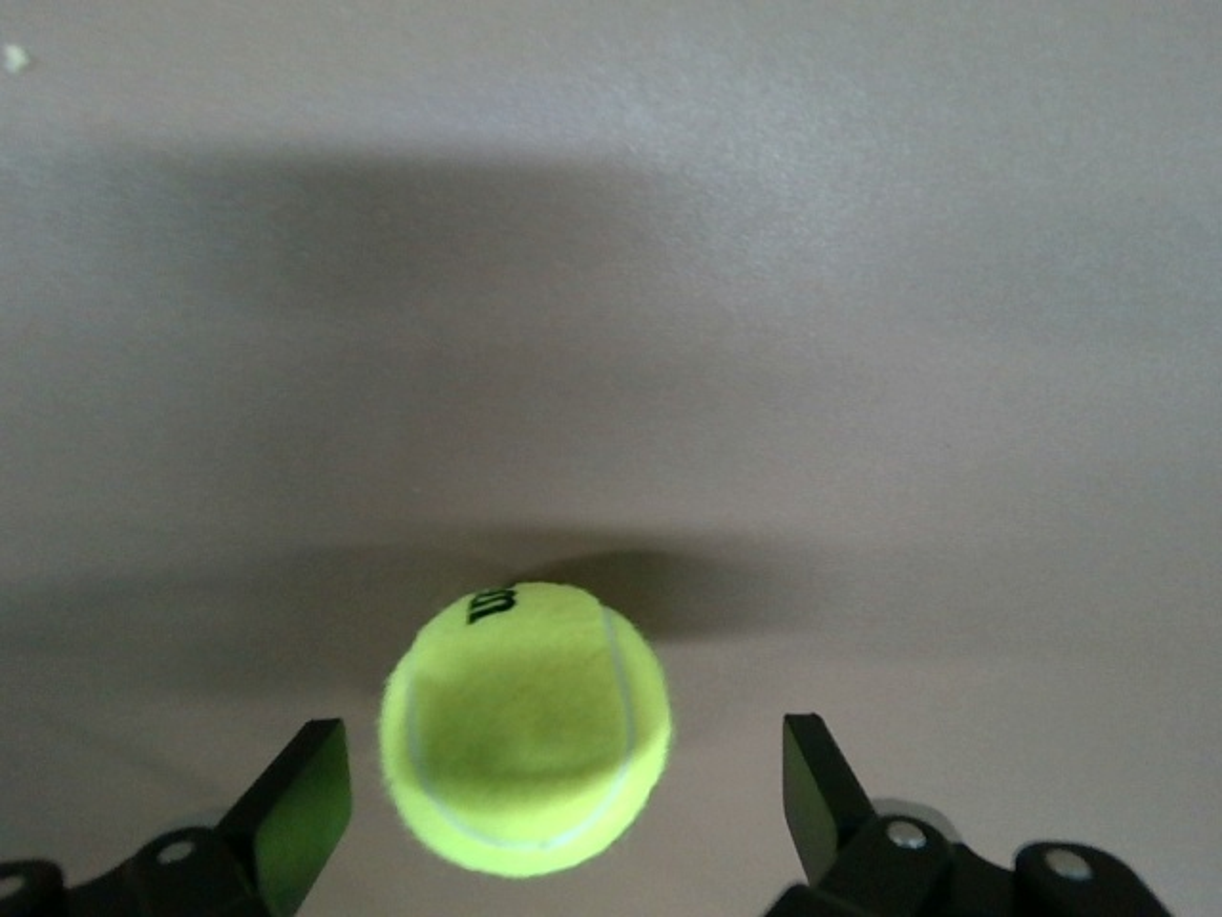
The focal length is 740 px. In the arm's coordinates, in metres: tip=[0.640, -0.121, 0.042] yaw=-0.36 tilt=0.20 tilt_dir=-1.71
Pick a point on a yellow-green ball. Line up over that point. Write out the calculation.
Yellow-green ball: pixel (526, 730)
Where the gripper would land: (566, 730)
Offset right in the picture: about -0.008 m
Offset up in the picture: about 0.008 m
Picture right, in the arm's axes = (cos(yaw), sin(yaw)) = (cos(-0.36), sin(-0.36)) = (0.936, -0.352)
Picture up, in the arm's axes = (-sin(yaw), cos(yaw)) = (0.352, 0.936)
Move = offset right * picture right + offset up * picture up = -0.008 * (0.936, -0.352) + 0.008 * (0.352, 0.936) = (-0.005, 0.010) m
Goal = tip + move = (0.640, -0.121) + (-0.005, 0.010) = (0.635, -0.111) m
Distance to move = sqrt((-0.005)^2 + 0.010^2) = 0.011 m
Lined up to begin with (within 0.02 m)? 0.011 < 0.02, so yes
